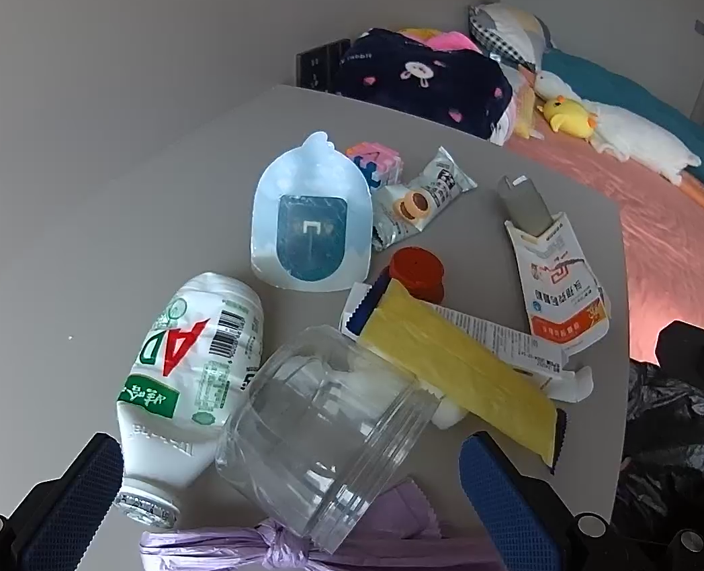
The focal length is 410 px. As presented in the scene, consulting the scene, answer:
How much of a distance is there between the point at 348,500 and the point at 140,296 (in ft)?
0.693

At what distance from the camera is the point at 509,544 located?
0.074m

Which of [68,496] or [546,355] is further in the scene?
[546,355]

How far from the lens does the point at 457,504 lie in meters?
0.191

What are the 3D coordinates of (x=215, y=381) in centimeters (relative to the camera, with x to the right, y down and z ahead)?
(-6.7, 4.7, 19.3)

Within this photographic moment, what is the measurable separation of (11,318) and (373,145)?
33.2 centimetres

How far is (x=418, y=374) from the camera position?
0.652 feet

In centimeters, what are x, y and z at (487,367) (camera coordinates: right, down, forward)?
(7.2, 4.1, 20.8)

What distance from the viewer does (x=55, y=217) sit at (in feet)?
1.012

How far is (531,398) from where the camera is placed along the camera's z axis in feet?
0.689

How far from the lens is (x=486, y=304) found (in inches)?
11.42

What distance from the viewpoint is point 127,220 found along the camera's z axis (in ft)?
1.038

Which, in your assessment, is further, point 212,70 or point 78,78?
point 212,70

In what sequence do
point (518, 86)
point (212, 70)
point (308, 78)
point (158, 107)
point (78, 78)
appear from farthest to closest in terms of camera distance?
point (518, 86) > point (308, 78) > point (212, 70) > point (158, 107) > point (78, 78)

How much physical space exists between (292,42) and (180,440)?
574 millimetres

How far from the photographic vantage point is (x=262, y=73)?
0.515 meters

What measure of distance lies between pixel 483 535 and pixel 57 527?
0.195 metres

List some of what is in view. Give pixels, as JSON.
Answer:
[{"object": "clear ribbed plastic jar", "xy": [322, 425]}]
